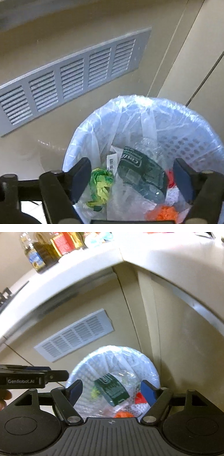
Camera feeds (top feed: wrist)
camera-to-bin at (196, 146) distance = 34.1 centimeters
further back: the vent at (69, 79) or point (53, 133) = point (53, 133)
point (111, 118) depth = 32.3 centimeters
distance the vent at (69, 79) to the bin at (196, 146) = 23.2 centimeters
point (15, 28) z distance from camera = 15.4 centimeters
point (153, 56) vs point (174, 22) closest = point (174, 22)
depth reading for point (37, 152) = 35.0 centimeters
